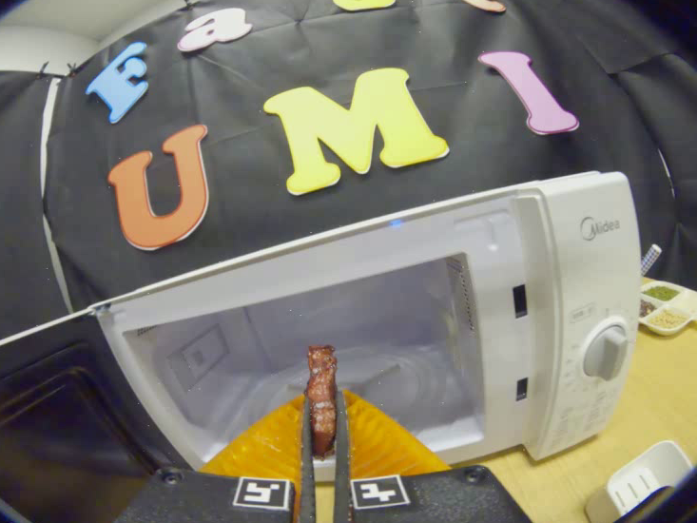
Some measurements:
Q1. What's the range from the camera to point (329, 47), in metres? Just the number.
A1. 0.55

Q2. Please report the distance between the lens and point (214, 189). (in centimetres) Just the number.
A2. 61

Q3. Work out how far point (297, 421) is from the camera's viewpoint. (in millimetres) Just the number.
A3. 104

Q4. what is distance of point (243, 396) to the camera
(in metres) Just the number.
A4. 0.36

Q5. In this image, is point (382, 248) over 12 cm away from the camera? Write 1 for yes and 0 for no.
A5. 1

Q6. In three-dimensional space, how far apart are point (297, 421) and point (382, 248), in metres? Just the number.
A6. 0.12

